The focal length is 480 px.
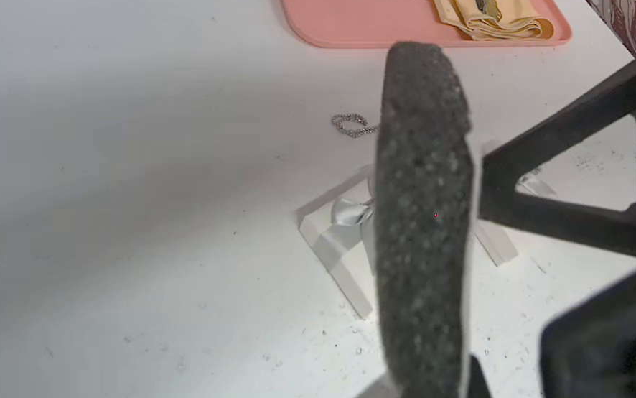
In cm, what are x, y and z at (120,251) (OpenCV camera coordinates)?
(-11.0, 2.4, 33.4)

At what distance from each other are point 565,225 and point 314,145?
10.90 inches

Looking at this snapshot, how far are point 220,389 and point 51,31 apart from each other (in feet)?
0.87

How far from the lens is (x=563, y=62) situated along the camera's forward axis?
54.1 centimetres

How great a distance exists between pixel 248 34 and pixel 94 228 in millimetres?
190

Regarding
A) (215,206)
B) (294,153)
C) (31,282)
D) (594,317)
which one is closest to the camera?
(594,317)

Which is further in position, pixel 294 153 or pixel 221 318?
pixel 294 153

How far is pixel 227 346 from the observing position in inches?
12.70

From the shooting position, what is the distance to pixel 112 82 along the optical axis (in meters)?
0.38

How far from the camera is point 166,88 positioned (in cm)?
39.4

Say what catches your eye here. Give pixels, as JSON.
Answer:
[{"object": "short loose chain", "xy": [350, 127]}, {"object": "grey foam insert", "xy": [423, 233]}, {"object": "silver bow", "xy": [344, 216]}]

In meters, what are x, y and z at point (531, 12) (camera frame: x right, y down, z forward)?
(0.266, -0.218, 0.546)

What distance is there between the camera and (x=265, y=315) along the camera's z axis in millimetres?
334

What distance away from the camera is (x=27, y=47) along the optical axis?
382mm

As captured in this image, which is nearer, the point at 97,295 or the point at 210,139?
the point at 97,295

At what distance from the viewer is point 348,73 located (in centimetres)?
44.4

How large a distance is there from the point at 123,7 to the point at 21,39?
2.75 inches

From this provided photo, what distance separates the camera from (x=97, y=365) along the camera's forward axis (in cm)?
30.7
